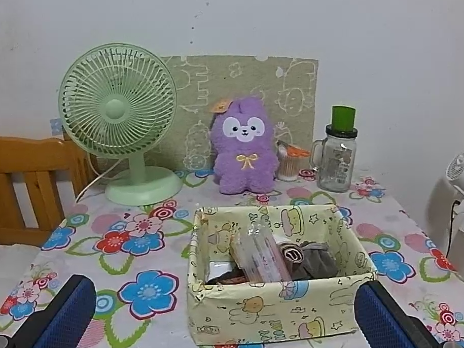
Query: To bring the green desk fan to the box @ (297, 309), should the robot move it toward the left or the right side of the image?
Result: right
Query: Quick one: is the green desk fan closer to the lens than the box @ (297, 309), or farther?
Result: farther
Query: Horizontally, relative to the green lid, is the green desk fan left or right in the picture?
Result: left
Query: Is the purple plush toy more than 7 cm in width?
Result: yes
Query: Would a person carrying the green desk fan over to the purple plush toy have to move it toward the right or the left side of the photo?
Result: right
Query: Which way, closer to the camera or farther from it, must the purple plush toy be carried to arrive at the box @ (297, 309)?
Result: closer
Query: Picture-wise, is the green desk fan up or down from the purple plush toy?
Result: up
